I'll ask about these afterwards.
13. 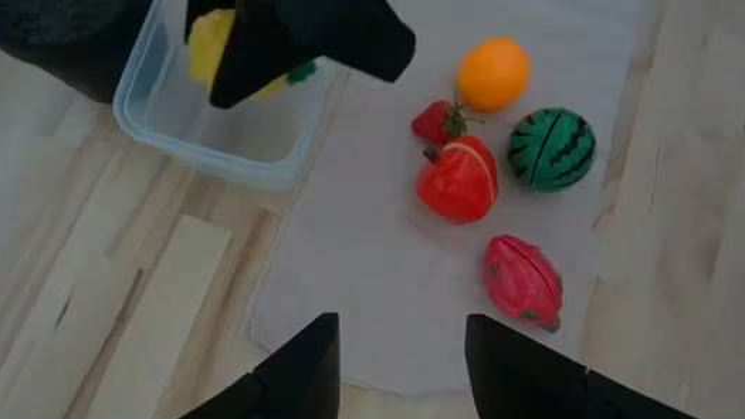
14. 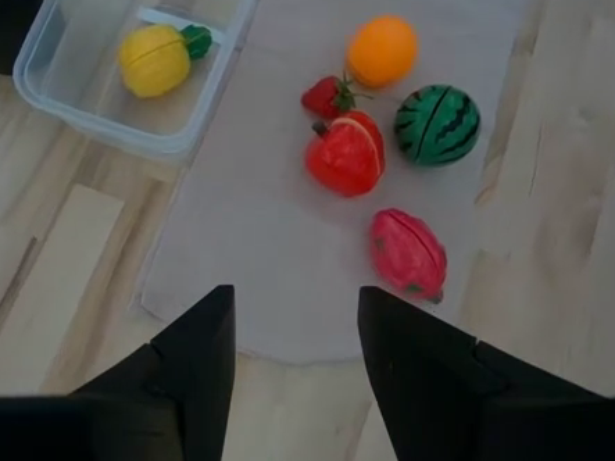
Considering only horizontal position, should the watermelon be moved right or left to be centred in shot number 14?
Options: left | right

left

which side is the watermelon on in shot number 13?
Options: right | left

right

